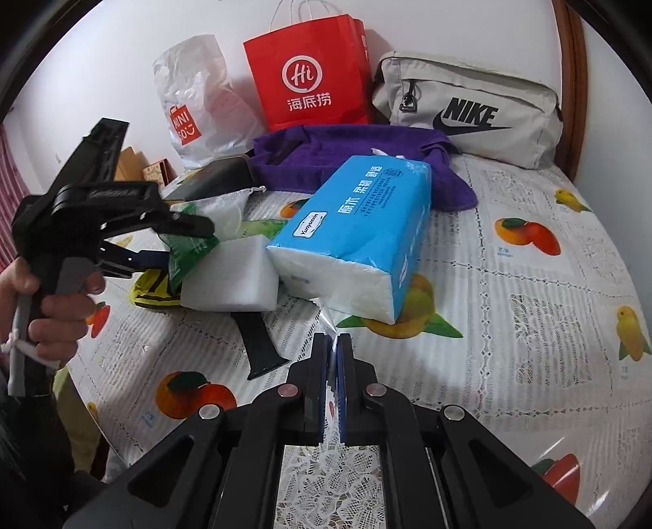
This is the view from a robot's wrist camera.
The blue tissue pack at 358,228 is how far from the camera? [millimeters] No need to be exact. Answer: About 155 millimetres.
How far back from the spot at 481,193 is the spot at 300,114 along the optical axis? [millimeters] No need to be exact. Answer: About 182 millimetres.
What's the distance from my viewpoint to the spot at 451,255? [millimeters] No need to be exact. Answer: About 204 millimetres.
